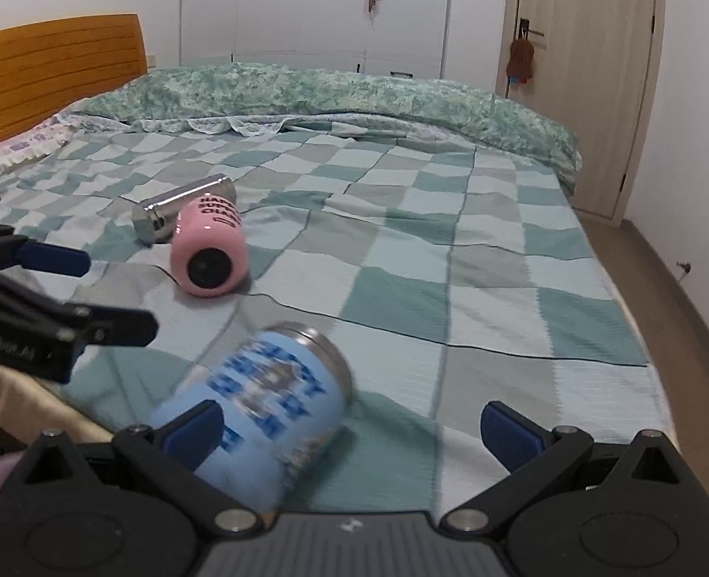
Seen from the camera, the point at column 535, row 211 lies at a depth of 61.7 cm.
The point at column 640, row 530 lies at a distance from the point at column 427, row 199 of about 62.8 cm.
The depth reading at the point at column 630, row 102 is 163.2 cm.
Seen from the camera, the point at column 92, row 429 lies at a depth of 23.5 cm.
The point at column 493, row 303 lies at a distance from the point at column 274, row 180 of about 47.2 cm.
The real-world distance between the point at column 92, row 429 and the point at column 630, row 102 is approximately 251.7 cm.
